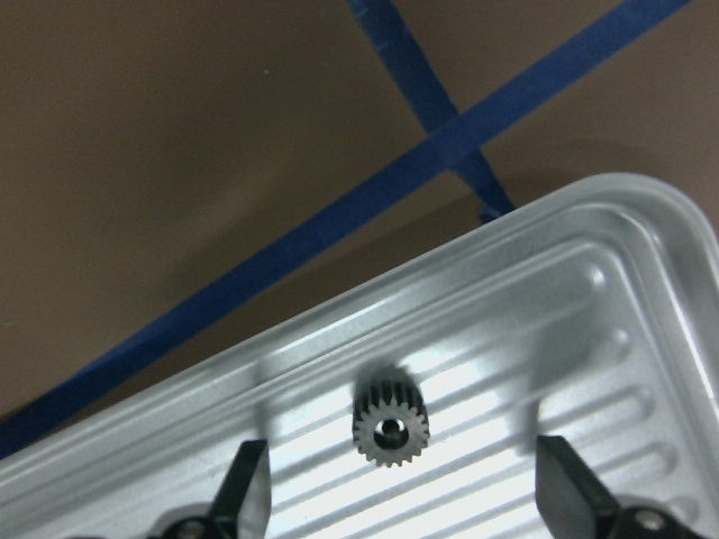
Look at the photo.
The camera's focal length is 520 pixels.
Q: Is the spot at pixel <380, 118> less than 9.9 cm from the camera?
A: nope
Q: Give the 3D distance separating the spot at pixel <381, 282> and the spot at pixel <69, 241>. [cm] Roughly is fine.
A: 9 cm
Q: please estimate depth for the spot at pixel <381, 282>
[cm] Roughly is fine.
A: 14 cm
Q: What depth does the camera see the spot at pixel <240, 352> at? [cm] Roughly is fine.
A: 15 cm
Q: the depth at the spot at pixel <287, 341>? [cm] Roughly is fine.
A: 15 cm
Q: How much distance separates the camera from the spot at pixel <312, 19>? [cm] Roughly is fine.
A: 14 cm
